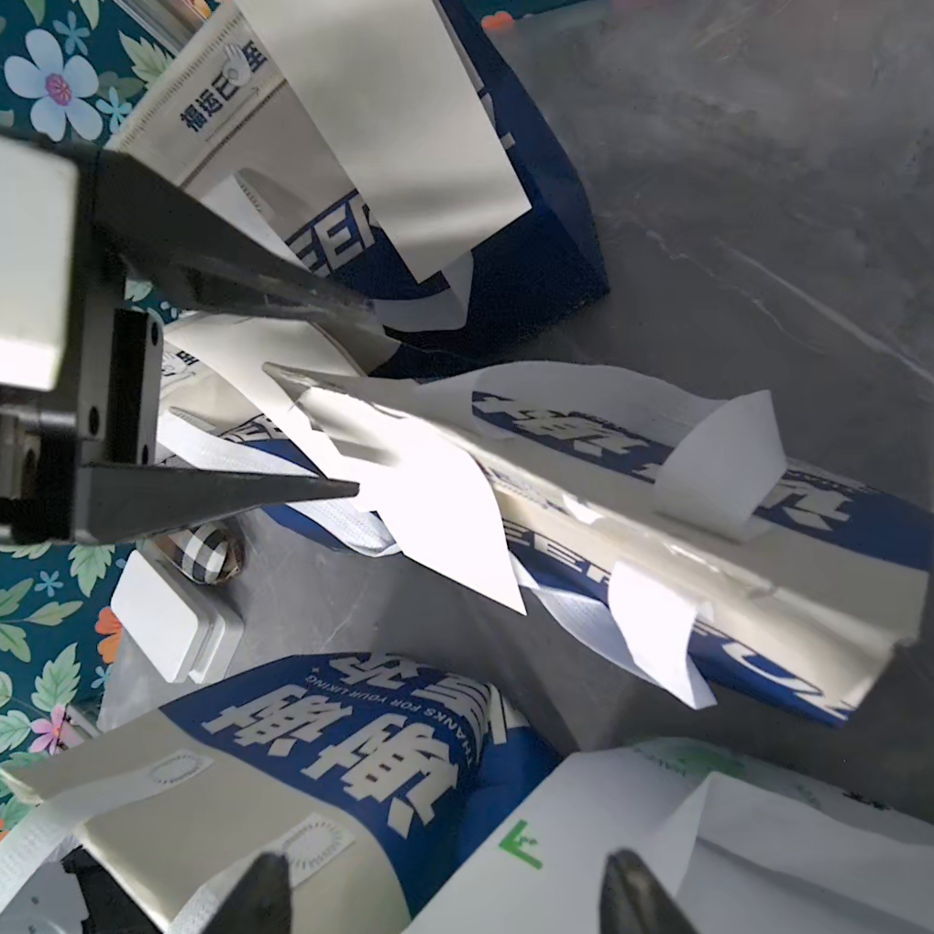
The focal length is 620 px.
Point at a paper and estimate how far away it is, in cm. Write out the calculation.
Pixel: (371, 62)
Edges: (326, 144), (460, 59)
Span in pixels = sqrt((460 - 326)^2 + (144 - 59)^2) = 159 px
Physical span ≈ 7.0 cm
Depth = focal length * physical span / span in pixels = 620 * 7.0 / 159 = 27.3 cm
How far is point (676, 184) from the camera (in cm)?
42.8
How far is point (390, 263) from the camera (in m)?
0.356
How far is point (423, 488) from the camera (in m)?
0.220
